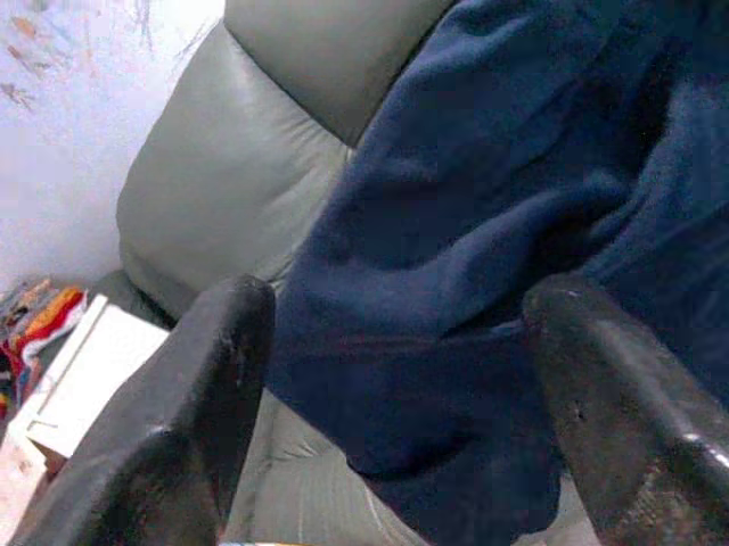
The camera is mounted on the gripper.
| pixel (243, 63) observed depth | 90.5 centimeters |
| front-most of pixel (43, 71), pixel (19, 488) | Pixel (19, 488) |
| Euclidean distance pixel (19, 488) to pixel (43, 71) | 90.6 centimeters |
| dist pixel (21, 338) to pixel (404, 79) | 152.7 centimeters |
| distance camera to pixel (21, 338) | 126.7 centimeters |
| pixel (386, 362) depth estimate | 11.7 centimeters |
